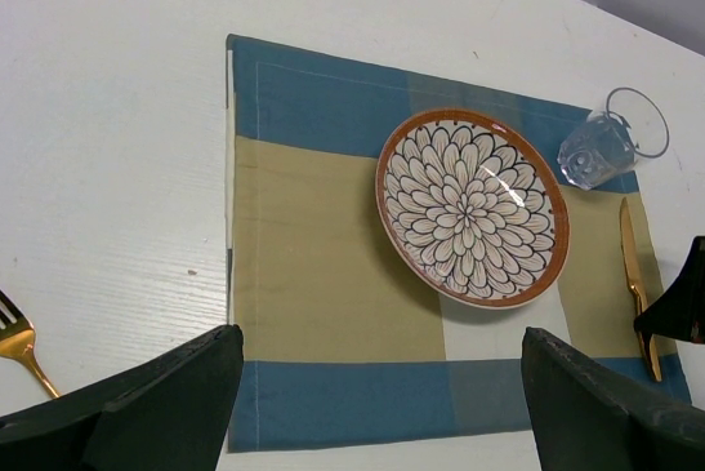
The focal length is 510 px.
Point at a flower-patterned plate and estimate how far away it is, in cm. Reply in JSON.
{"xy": [472, 204], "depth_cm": 50.7}
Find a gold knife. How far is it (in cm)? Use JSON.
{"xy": [629, 240], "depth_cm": 58.2}
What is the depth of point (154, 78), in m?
0.429
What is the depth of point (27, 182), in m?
0.367
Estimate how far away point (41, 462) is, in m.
0.067
